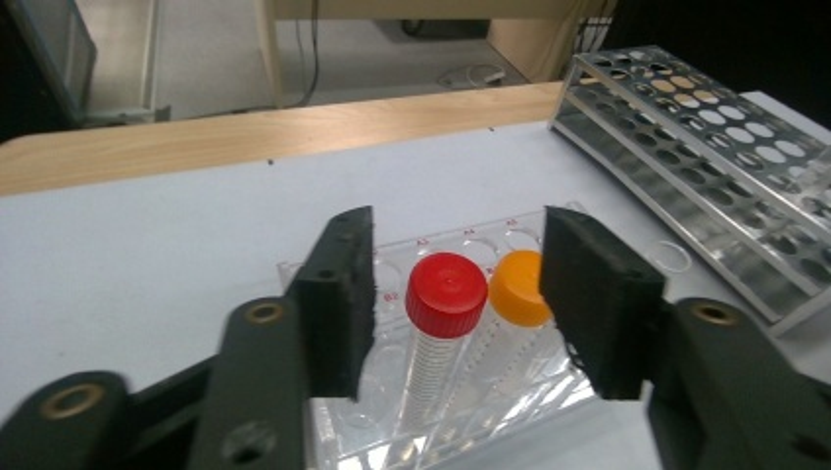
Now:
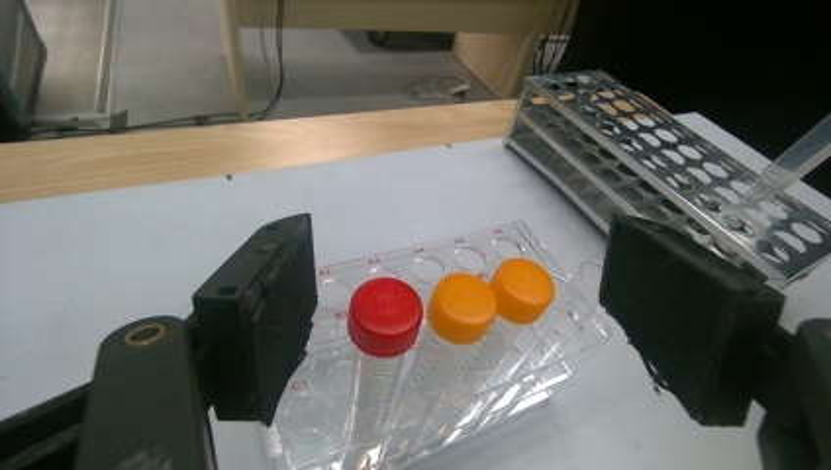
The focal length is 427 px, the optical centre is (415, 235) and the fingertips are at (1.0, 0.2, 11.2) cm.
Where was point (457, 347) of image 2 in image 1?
[519, 330]
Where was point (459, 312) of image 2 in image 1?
[526, 291]
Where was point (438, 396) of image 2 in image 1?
[491, 384]
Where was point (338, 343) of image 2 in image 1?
[387, 327]
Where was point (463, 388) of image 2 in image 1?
[517, 377]
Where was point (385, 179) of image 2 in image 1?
[427, 162]
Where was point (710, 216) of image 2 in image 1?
[787, 198]
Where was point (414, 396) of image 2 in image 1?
[466, 383]
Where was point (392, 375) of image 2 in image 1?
[451, 358]
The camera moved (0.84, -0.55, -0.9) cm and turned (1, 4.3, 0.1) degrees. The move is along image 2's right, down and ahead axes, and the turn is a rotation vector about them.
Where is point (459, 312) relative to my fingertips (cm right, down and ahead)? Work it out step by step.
Match in image 1: (526, 291)
Lens distortion: small
Corrected for the turn = (526, 291) rotated by (-1, -4.3, -0.1) degrees = (493, 297)
Shift in x = 493 - 459 = 34 px
Pixels from centre = 493 - 415 = 78 px
Depth = (focal length * move right - pixels from centre * move ahead) / shift = (427 * 0.84 - 78 * (-0.9)) / 34 = (358.68 - (-70.2)) / 34 = 428.88 / 34 = 12.6 cm
Right of the camera = (x - centre x) * depth / focal length = (459 - 415) * 12.6 / 427 = 1.3 cm
Down from the camera = (y - centre y) * depth / focal length = (312 - 235) * 12.6 / 427 = 2.3 cm
Offset = (right, down, depth) - fingertips = (1.3, 2.3, 12.6) - (1.0, 0.2, 11.2) = (0.3, 2.1, 1.4) cm
Between the fingers? no
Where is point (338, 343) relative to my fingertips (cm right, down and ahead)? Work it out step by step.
Match in image 1: (387, 327)
Lens distortion: small
Corrected for the turn = (387, 327) rotated by (-1, -4.3, -0.1) degrees = (355, 336)
Shift in x = 355 - 338 = 17 px
Pixels from centre = 355 - 415 = -60 px
Depth = (focal length * move right - pixels from centre * move ahead) / shift = (427 * 0.84 - (-60) * (-0.9)) / 17 = (358.68 - 54) / 17 = 304.68 / 17 = 17.9 cm
Right of the camera = (x - centre x) * depth / focal length = (338 - 415) * 17.9 / 427 = -3.2 cm
Down from the camera = (y - centre y) * depth / focal length = (343 - 235) * 17.9 / 427 = 4.5 cm
Offset = (right, down, depth) - fingertips = (-3.2, 4.5, 17.9) - (1.0, 0.2, 11.2) = (-4.2, 4.3, 6.7) cm
Between the fingers? no
